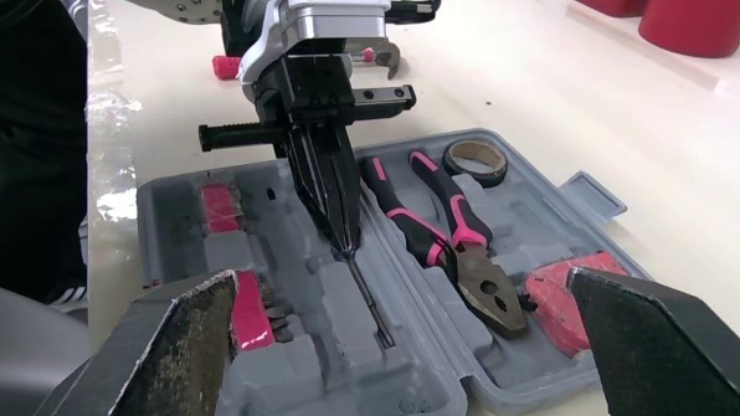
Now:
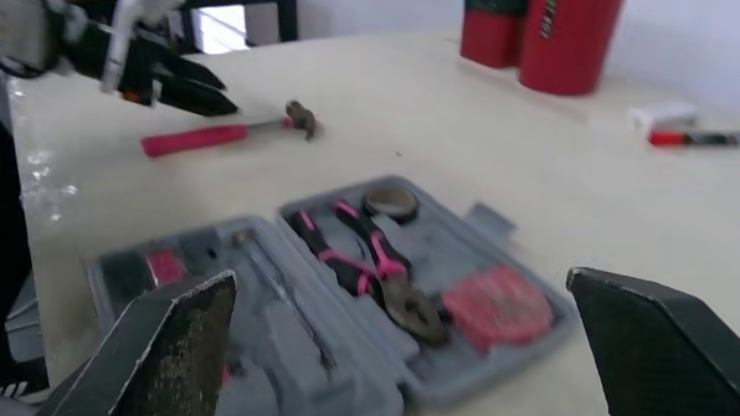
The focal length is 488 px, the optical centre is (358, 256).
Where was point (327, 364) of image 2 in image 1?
[383, 342]
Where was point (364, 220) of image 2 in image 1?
[443, 177]
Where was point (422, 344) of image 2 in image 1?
[496, 334]
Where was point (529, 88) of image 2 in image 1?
[651, 44]
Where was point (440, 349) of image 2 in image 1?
[516, 342]
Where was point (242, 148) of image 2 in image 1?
hidden
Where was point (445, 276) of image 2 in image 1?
[531, 255]
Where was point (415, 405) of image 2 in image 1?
[480, 406]
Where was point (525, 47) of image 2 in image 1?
out of view
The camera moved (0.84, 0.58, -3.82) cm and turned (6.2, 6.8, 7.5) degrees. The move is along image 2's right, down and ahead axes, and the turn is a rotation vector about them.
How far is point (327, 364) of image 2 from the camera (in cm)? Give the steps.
Same point in image 1: (383, 342)
Lens distortion: small
With the camera's turn undone = (383, 342) rotated by (-6.2, -6.8, -7.5) degrees = (340, 397)
Parallax in y = 397 - 364 = 33 px
Pixels from centre = 397 - 256 = 141 px
Depth = (focal length * move down - pixels from centre * move ahead) / parallax = (488 * 0.58 - 141 * (-3.82)) / 33 = (283.04 - (-538.62)) / 33 = 821.66 / 33 = 24.9 cm
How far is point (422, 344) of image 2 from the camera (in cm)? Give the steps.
Same point in image 1: (496, 334)
Lens distortion: small
With the camera's turn undone = (496, 334) rotated by (-6.2, -6.8, -7.5) degrees = (450, 371)
Parallax in x = 450 - 422 = 28 px
Pixels from centre = 450 - 358 = 92 px
Depth = (focal length * move right - pixels from centre * move ahead) / parallax = (488 * 0.84 - 92 * (-3.82)) / 28 = (409.92 - (-351.44)) / 28 = 761.36 / 28 = 27.2 cm
